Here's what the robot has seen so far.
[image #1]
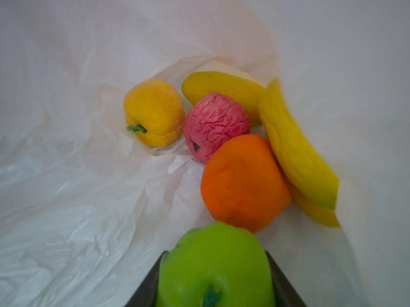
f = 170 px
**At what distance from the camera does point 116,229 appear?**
Approximately 162 mm.

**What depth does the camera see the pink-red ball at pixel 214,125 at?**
Approximately 153 mm.

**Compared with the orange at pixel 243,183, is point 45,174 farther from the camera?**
Yes.

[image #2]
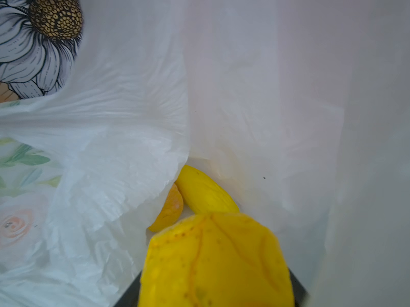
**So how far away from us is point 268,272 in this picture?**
Approximately 56 mm.

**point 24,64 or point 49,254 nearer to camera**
Point 49,254.

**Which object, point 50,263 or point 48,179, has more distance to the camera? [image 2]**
Point 48,179.

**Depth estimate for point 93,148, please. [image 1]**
Approximately 215 mm.

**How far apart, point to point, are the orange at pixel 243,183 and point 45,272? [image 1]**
Approximately 173 mm.

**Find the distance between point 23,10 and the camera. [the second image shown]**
Approximately 377 mm.

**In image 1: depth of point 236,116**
Approximately 154 mm.

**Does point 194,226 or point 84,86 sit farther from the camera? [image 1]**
Point 84,86.

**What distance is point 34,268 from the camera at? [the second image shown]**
Approximately 211 mm.

